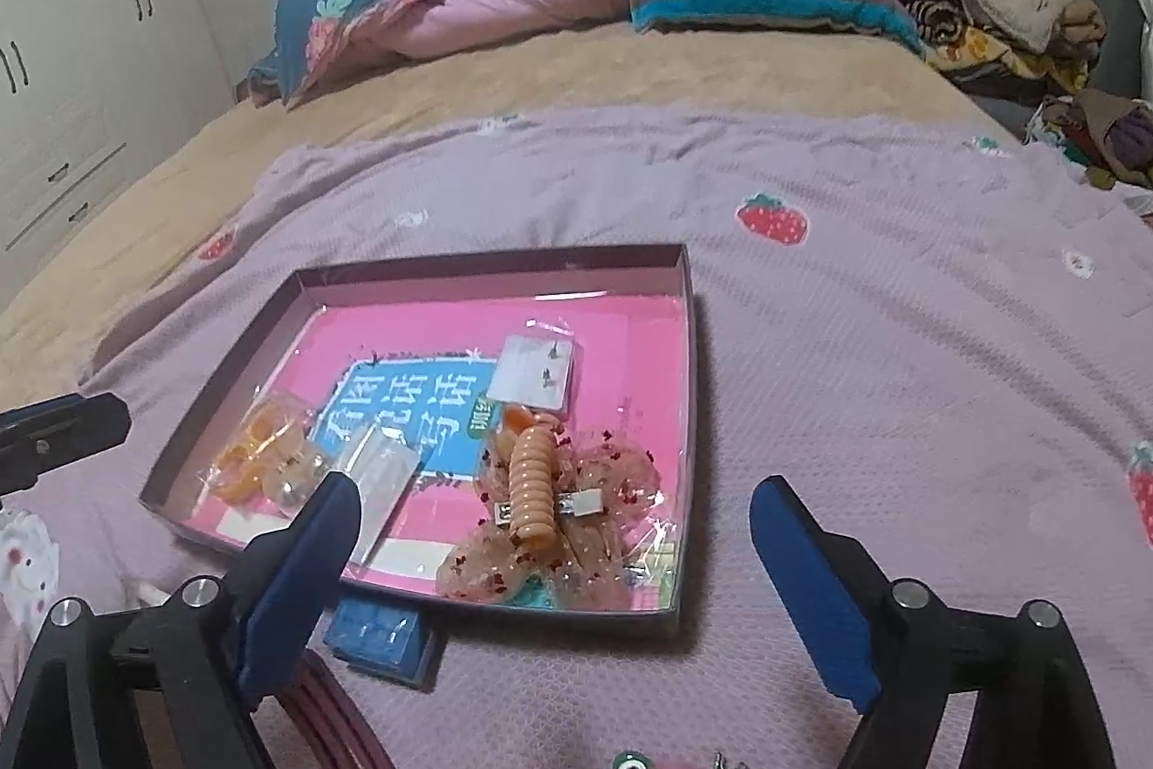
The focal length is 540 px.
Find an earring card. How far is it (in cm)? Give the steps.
Pixel: (535, 368)
Edge pixels: (496, 366), (572, 377)
Size in pixels = sqrt((572 - 496)**2 + (377 - 366)**2) = 77 px
Real size ~ 4.3 cm
Distance = focal length * real size / size in pixels = 540 * 4.3 / 77 = 30.2 cm
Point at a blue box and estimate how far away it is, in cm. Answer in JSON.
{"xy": [384, 634], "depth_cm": 18.5}
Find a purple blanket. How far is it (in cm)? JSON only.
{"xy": [909, 307], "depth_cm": 28.3}
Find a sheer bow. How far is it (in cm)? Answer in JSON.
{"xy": [559, 541], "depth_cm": 20.2}
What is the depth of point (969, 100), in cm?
56.3
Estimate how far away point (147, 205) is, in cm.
88.6
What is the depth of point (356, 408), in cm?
31.2
